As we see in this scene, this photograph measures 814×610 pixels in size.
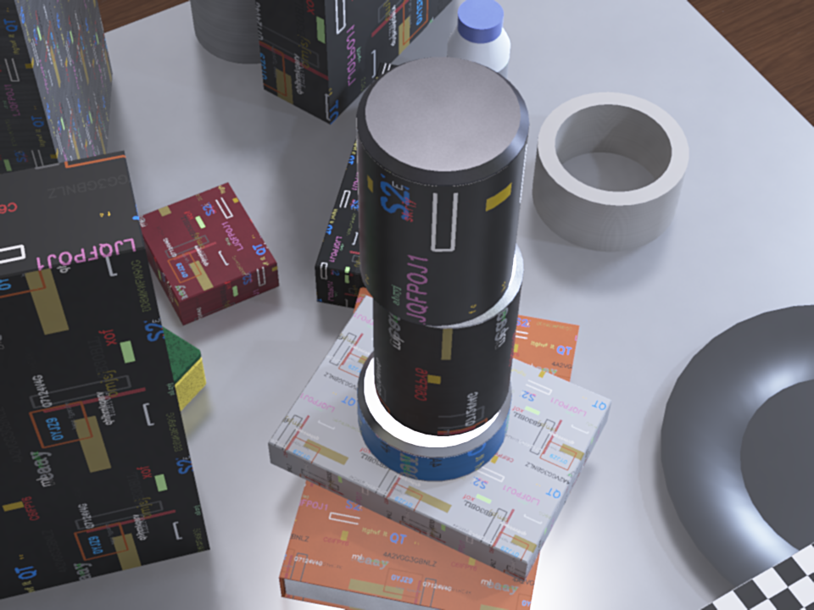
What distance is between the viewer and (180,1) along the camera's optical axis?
2.04m

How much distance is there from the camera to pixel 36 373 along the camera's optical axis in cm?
67.1

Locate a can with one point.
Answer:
(439, 188)

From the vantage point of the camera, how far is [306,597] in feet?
2.73

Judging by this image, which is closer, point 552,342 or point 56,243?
point 56,243

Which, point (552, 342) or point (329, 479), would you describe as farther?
point (552, 342)

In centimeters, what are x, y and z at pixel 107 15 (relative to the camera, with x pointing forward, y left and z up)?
(202.1, 40.6, 39.2)

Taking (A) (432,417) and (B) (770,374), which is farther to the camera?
(B) (770,374)

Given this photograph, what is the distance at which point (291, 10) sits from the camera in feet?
3.20

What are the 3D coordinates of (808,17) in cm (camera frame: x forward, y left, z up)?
(203.3, -54.7, 39.2)

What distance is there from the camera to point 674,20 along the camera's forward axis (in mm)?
1105

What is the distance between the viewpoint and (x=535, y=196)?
3.257 feet

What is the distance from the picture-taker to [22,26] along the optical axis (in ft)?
2.50

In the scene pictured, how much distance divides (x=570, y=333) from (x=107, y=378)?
324 mm

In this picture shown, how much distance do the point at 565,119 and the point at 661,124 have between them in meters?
0.06

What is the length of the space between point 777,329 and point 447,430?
25.8 cm

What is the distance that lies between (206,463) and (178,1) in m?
1.28

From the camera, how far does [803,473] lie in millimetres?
878
